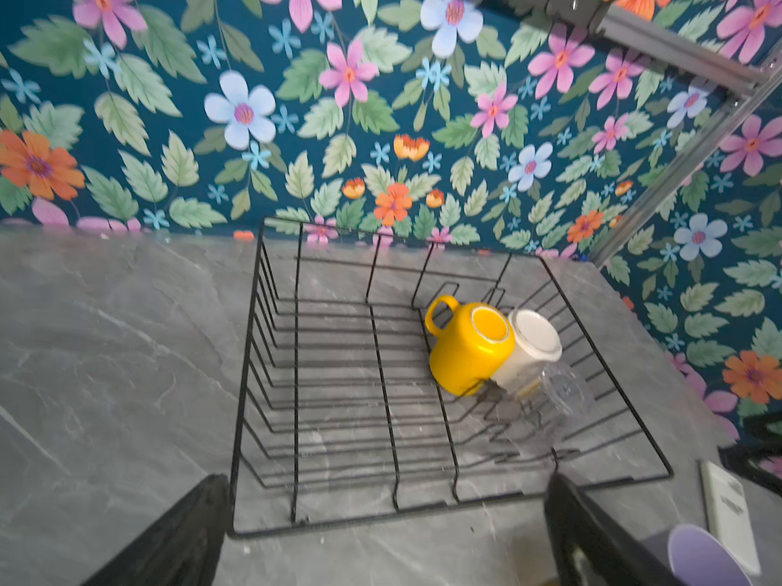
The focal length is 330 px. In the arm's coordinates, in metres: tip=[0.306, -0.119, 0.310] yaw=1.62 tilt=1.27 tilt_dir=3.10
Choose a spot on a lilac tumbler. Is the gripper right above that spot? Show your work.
Lilac tumbler: at (688, 550)
Where the gripper would land: below the picture
Gap right in the picture ≈ 0.358 m
Gap up in the picture ≈ 0.039 m
Picture right, in the arm's axes = (cos(yaw), sin(yaw)) = (cos(1.62), sin(1.62)) = (-0.049, 0.999)
Picture up, in the arm's axes = (-sin(yaw), cos(yaw)) = (-0.999, -0.049)
Move = gap right × picture right + gap up × picture up = 0.358 × (-0.049, 0.999) + 0.039 × (-0.999, -0.049) = (-0.057, 0.356) m
New position = tip + move = (0.306, -0.119) + (-0.057, 0.356) = (0.249, 0.237) m
Distance to move = √((-0.057)² + 0.356²) = 0.361 m
Lined up (within 0.02 m)? 0.361 ≥ 0.02, so no
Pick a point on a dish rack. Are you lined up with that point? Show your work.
Dish rack: at (359, 445)
Where the gripper would land: below the picture
Gap right in the picture ≈ 0.051 m
Gap up in the picture ≈ 0.143 m
Picture right, in the arm's axes = (cos(yaw), sin(yaw)) = (cos(1.62), sin(1.62)) = (-0.049, 0.999)
Picture up, in the arm's axes = (-sin(yaw), cos(yaw)) = (-0.999, -0.049)
Move = gap right × picture right + gap up × picture up = 0.051 × (-0.049, 0.999) + 0.143 × (-0.999, -0.049) = (-0.145, 0.044) m
New position = tip + move = (0.306, -0.119) + (-0.145, 0.044) = (0.161, -0.075) m
Distance to move = √((-0.145)² + 0.044²) = 0.152 m
Lined up (within 0.02 m)? 0.152 ≥ 0.02, so no
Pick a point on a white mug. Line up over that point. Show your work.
White mug: at (539, 348)
Where the gripper would land: below the picture
Gap right in the picture ≈ 0.259 m
Gap up in the picture ≈ 0.238 m
Picture right, in the arm's axes = (cos(yaw), sin(yaw)) = (cos(1.62), sin(1.62)) = (-0.049, 0.999)
Picture up, in the arm's axes = (-sin(yaw), cos(yaw)) = (-0.999, -0.049)
Move = gap right × picture right + gap up × picture up = 0.259 × (-0.049, 0.999) + 0.238 × (-0.999, -0.049) = (-0.250, 0.247) m
New position = tip + move = (0.306, -0.119) + (-0.250, 0.247) = (0.056, 0.128) m
Distance to move = √((-0.250)² + 0.247²) = 0.351 m
Lined up already (within 0.02 m)? 0.351 ≥ 0.02, so no
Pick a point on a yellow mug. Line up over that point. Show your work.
Yellow mug: at (475, 340)
Where the gripper would land: below the picture
Gap right in the picture ≈ 0.157 m
Gap up in the picture ≈ 0.219 m
Picture right, in the arm's axes = (cos(yaw), sin(yaw)) = (cos(1.62), sin(1.62)) = (-0.049, 0.999)
Picture up, in the arm's axes = (-sin(yaw), cos(yaw)) = (-0.999, -0.049)
Move = gap right × picture right + gap up × picture up = 0.157 × (-0.049, 0.999) + 0.219 × (-0.999, -0.049) = (-0.226, 0.146) m
New position = tip + move = (0.306, -0.119) + (-0.226, 0.146) = (0.080, 0.027) m
Distance to move = √((-0.226)² + 0.146²) = 0.269 m
Lined up already (within 0.02 m)? 0.269 ≥ 0.02, so no
